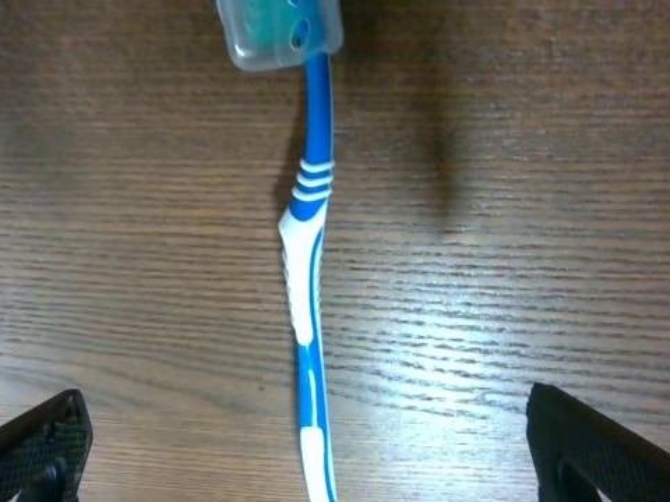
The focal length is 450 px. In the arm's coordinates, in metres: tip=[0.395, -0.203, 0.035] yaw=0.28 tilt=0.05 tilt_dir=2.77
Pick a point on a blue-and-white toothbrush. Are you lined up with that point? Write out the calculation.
Blue-and-white toothbrush: at (282, 32)
Where the gripper would land: (301, 325)
Offset right in the image ≈ -0.005 m
Offset up in the image ≈ 0.074 m
Image right, in the arm's axes = (cos(yaw), sin(yaw)) = (cos(0.28), sin(0.28)) = (0.961, 0.276)
Image up, in the arm's axes = (-sin(yaw), cos(yaw)) = (-0.276, 0.961)
Move = offset right * image right + offset up * image up = -0.005 * (0.961, 0.276) + 0.074 * (-0.276, 0.961) = (-0.025, 0.070) m
Goal = tip + move = (0.395, -0.203) + (-0.025, 0.070) = (0.370, -0.133) m
Distance to move = sqrt((-0.025)^2 + 0.070^2) = 0.074 m
Lined up (within 0.02 m)? 0.074 >= 0.02, so no
